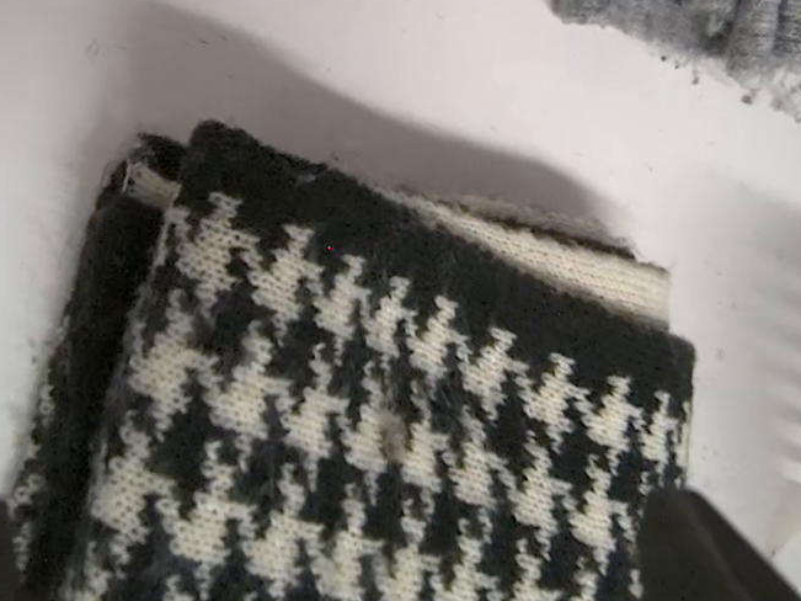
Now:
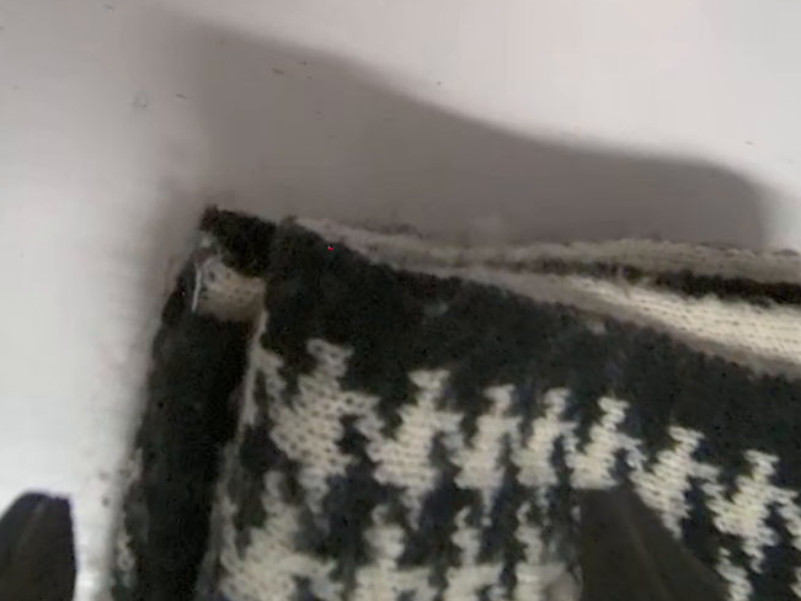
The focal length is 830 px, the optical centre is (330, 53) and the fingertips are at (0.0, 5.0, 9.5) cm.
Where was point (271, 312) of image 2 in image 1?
[183, 183]
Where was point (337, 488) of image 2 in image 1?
[224, 299]
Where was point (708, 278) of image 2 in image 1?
[528, 224]
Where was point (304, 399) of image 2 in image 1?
[203, 235]
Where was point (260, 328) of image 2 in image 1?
[174, 199]
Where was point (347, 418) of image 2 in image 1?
[235, 249]
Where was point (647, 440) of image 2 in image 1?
[473, 337]
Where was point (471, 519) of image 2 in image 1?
[326, 354]
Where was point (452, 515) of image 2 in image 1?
[310, 345]
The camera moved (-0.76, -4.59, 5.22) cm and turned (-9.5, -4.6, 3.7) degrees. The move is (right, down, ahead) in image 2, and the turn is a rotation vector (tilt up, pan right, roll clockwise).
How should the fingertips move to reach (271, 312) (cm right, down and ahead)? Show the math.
Match in image 1: (183, 183)
Lens distortion: small
Without the rotation = (183, 183) rotated by (9.5, 4.6, -3.7) degrees = (256, 51)
Shift in y = 51 - 312 = -261 px
Pixels from centre = 51 - 53 = -2 px
Depth = (focal length × move down - pixels from centre × move ahead) / shift = (830 × (-4.59) - (-2) × 5.22) / (-261) = (-3809.7 - (-10.44)) / (-261) = -3799.26 / (-261) = 14.6 cm
Right of the camera ≈ -1.0 cm
Down from the camera ≈ 4.3 cm
Offset = (right, down, depth) - fingertips = (-1.0, 4.3, 14.6) - (0.0, 5.0, 9.5) = (-1.0, -0.7, 5.1) cm
Is that point where the fingertips would close? no
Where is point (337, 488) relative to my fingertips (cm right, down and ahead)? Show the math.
Match in image 1: (224, 299)
Lens distortion: small
Without the rotation = (224, 299) rotated by (9.5, 4.6, -3.7) degrees = (305, 158)
Shift in y = 158 - 488 = -330 px
Pixels from centre = 158 - 53 = 105 px
Depth = (focal length × move down - pixels from centre × move ahead) / shift = (830 × (-4.59) - 105 × 5.22) / (-330) = (-3809.7 - 548.1) / (-330) = -4357.8 / (-330) = 13.2 cm
Right of the camera ≈ 0.1 cm
Down from the camera ≈ 6.5 cm
Offset = (right, down, depth) - fingertips = (0.1, 6.5, 13.2) - (0.0, 5.0, 9.5) = (0.1, 1.5, 3.7) cm
Is that point where the fingertips would close? no
